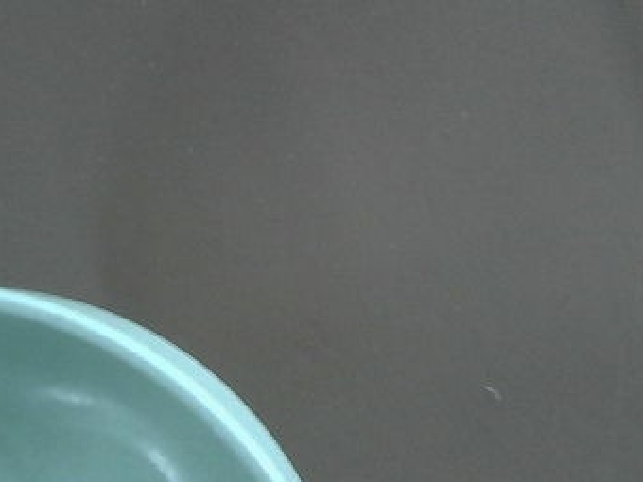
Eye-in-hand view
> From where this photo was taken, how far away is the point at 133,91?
9 inches
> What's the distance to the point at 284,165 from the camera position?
9 inches
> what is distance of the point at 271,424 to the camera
9 inches
